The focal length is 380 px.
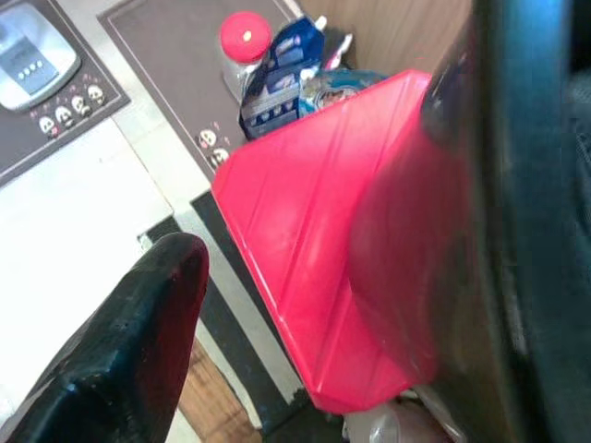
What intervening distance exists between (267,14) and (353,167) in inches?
29.11

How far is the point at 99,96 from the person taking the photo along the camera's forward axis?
860mm

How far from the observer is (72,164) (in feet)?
2.73

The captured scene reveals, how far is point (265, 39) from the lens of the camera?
0.77 m

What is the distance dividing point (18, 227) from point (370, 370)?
2.849 feet

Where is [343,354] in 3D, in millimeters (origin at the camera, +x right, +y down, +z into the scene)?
(36, 117, 328)

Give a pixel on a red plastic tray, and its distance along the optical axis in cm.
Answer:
(314, 249), 33.9 cm

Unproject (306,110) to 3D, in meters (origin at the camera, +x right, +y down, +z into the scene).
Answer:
(0.008, -0.243, 0.809)

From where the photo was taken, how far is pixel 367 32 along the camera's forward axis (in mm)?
782

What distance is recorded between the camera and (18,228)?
0.82 meters

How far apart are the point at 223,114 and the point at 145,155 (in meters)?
0.20

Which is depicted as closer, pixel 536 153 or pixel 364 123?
pixel 536 153

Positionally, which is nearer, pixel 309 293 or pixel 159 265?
pixel 159 265

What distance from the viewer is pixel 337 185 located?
35.0 centimetres

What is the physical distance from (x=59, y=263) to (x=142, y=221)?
7.89 inches

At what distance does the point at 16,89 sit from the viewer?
0.84 metres

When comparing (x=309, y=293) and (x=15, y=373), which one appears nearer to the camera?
(x=309, y=293)

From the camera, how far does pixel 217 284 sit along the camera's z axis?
2.468ft
